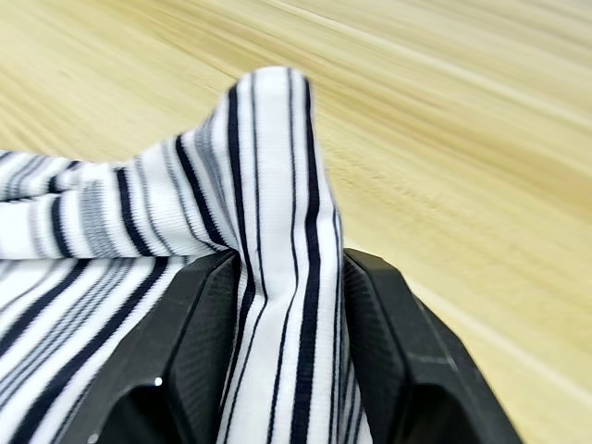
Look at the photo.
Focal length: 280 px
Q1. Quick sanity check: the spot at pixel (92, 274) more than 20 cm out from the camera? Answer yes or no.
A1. No

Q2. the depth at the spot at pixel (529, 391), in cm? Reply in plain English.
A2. The scene depth at the spot at pixel (529, 391) is 8.2 cm.

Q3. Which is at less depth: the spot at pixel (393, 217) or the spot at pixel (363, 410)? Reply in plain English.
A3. Looking at the spot at pixel (393, 217) and the spot at pixel (363, 410), what sits nearer the lens is the spot at pixel (363, 410).

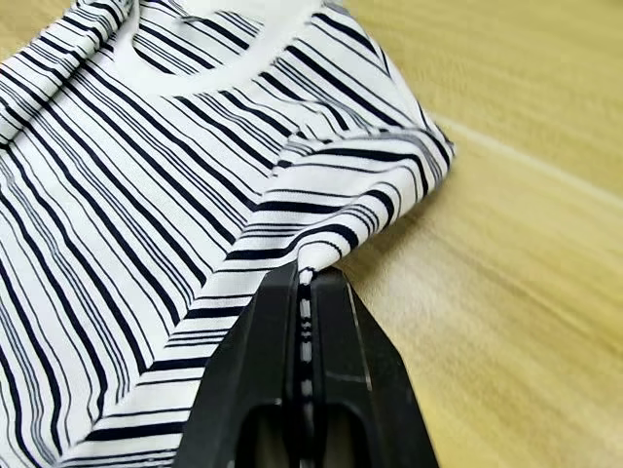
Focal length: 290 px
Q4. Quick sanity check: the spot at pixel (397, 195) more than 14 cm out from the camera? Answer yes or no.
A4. No

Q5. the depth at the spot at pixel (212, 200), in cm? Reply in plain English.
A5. The scene depth at the spot at pixel (212, 200) is 13.7 cm.

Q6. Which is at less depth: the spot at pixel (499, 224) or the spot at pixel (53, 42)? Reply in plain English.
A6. Looking at the spot at pixel (499, 224) and the spot at pixel (53, 42), what sits nearer the lens is the spot at pixel (499, 224).

